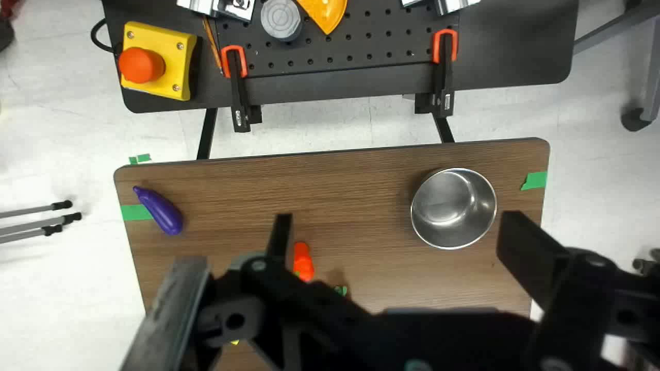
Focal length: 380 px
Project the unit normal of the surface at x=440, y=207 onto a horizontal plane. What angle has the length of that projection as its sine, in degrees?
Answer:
4°.
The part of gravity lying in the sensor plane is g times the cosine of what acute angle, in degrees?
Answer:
72°.
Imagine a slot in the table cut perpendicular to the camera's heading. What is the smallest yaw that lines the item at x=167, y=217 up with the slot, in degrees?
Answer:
53°.
